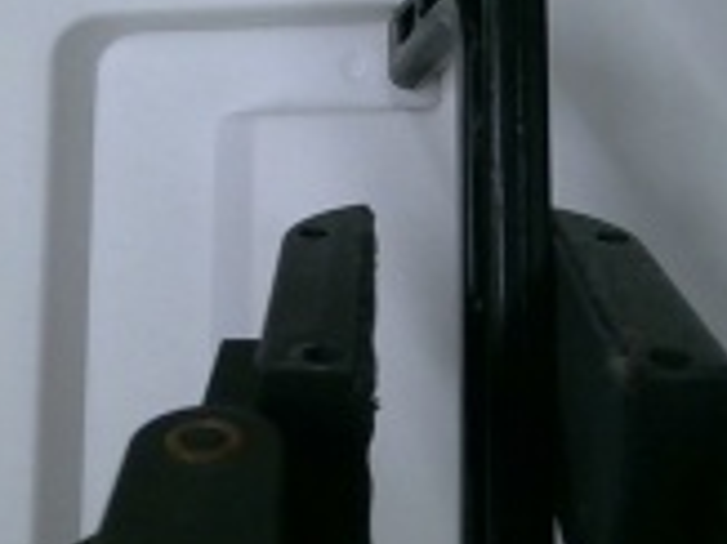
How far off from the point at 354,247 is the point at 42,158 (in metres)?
0.10

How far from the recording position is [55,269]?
17.3cm

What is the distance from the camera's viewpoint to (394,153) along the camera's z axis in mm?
165

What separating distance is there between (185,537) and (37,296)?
0.399 feet

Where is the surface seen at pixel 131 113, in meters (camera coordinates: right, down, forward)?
(-0.042, -0.029, 0.172)

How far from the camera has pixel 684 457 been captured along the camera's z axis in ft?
0.25

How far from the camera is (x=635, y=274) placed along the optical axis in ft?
0.29

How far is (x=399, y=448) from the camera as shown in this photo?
16.3cm

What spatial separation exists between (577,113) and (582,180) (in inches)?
0.45

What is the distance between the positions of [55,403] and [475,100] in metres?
0.11

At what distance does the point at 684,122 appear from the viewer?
16.0 centimetres

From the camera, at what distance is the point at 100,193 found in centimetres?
17.3

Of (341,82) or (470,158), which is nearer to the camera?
(470,158)

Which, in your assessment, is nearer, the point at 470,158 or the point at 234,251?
the point at 470,158

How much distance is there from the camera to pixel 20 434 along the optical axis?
173 millimetres

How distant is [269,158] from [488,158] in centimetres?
8.0

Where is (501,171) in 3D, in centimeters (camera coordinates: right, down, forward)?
(1.3, -1.0, 9.3)

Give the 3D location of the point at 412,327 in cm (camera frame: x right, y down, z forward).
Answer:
(0.8, 0.9, 16.4)

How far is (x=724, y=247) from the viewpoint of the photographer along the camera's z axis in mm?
159

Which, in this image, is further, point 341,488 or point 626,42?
point 626,42

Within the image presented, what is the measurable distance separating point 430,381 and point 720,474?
90 millimetres
